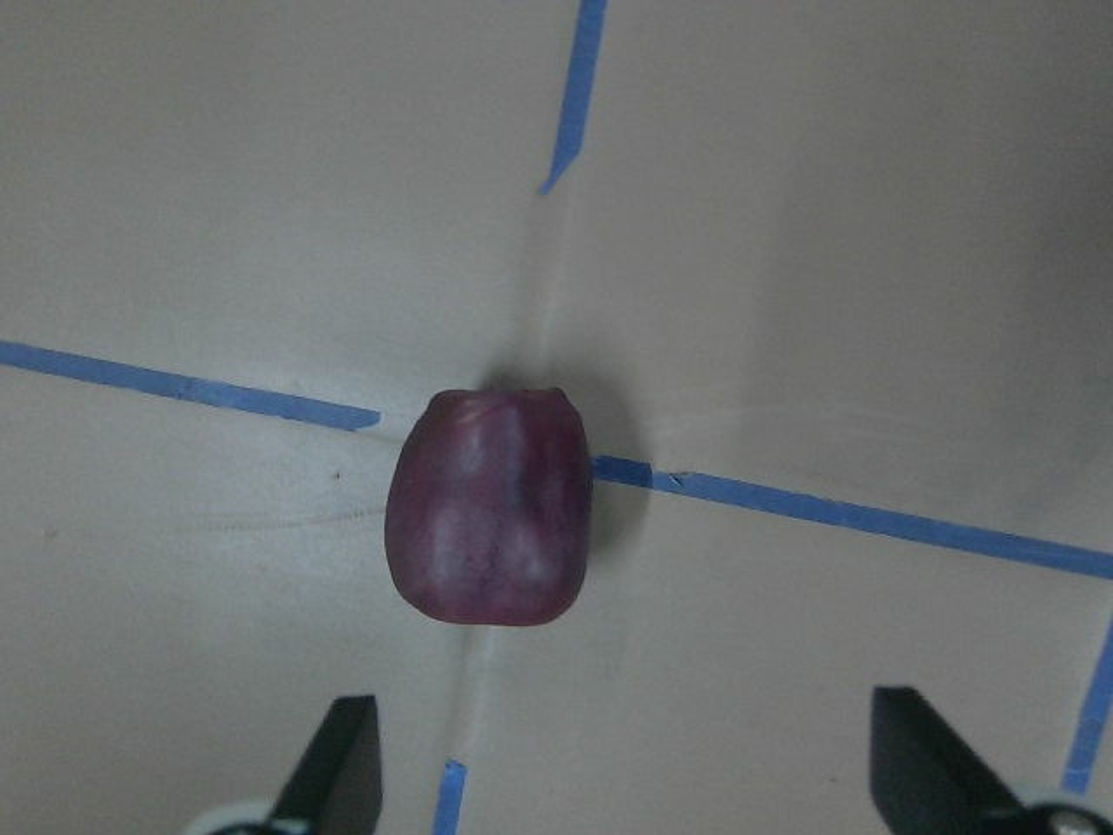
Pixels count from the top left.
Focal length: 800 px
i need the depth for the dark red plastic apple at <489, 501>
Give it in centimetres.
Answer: 26.7
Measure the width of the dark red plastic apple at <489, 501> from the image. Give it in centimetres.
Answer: 6.9
